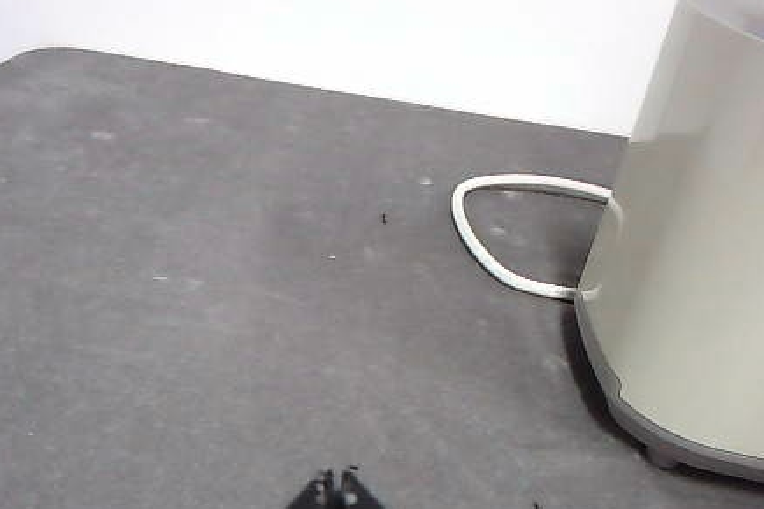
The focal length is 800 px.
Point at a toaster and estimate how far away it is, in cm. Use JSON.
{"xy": [761, 232], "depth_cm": 27.5}
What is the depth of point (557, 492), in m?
0.318
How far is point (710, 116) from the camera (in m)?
0.286
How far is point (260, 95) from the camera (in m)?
0.697
